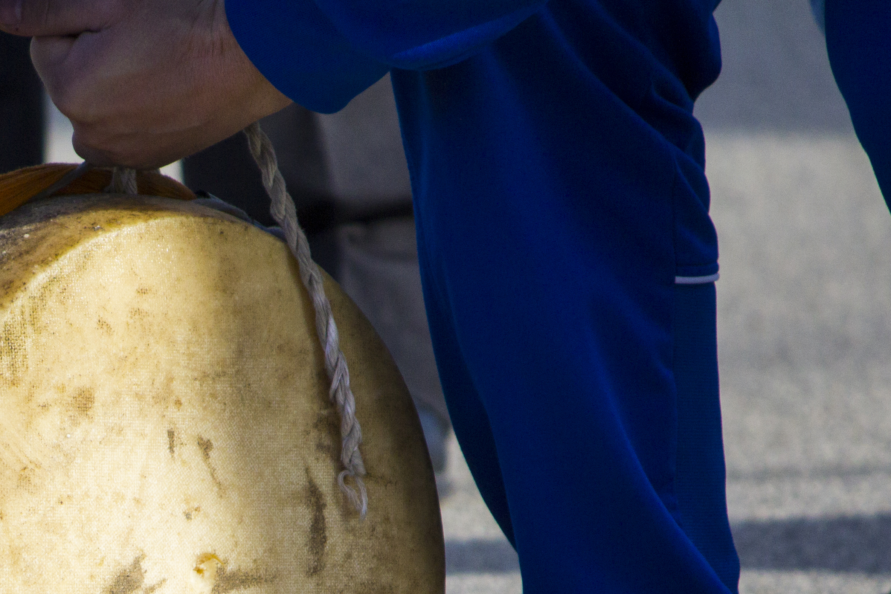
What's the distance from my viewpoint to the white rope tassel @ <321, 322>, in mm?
1669 mm
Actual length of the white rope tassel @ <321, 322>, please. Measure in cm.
23 cm
